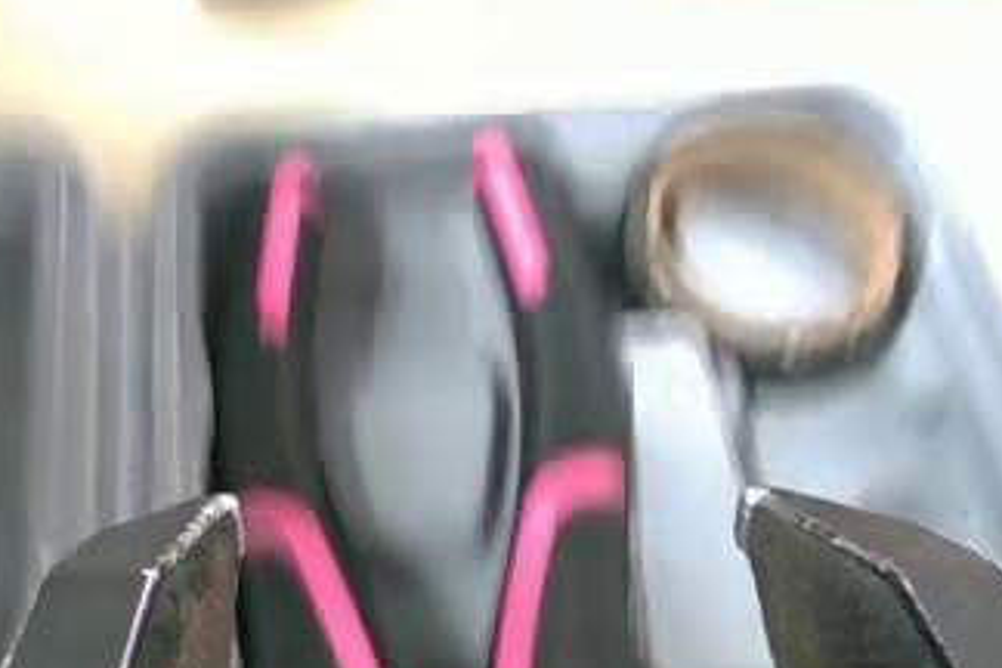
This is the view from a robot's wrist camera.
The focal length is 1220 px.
Which half of a non-mirrored copy of this photo contains the brown tape roll, right or left?
right
Left or right: which direction should I push the brown tape roll to close its gap with the photo's centre line?
left
